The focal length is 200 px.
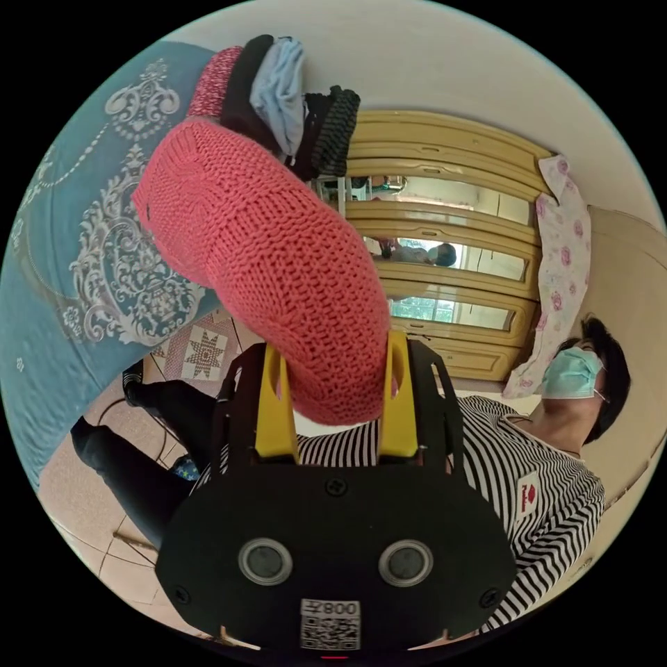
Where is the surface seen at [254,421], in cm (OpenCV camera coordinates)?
(-3.3, 3.3, 7.0)

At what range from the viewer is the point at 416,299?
128.0 cm

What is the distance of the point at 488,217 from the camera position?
798 millimetres

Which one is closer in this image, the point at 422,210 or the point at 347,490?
the point at 347,490

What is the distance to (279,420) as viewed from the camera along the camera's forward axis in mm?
71

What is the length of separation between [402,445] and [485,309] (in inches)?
60.22

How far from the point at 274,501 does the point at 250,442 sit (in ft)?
0.088

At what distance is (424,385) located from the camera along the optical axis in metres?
0.083

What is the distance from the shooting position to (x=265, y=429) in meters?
0.068

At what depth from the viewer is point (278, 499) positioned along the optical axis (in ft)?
0.140

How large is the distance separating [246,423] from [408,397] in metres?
0.069

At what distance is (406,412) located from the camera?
0.073 m

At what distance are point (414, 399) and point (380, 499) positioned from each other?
45 millimetres

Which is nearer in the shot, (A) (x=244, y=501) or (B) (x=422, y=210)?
(A) (x=244, y=501)

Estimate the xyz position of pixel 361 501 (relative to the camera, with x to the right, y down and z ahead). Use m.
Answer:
(0.007, 0.045, 0.043)

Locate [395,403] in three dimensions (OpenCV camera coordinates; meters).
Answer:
(0.025, 0.026, 0.077)

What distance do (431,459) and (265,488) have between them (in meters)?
0.056

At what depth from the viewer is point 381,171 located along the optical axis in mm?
827

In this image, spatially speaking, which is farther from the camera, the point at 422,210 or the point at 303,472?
the point at 422,210

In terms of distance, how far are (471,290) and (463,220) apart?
452mm

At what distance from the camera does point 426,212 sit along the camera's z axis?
91.6 centimetres
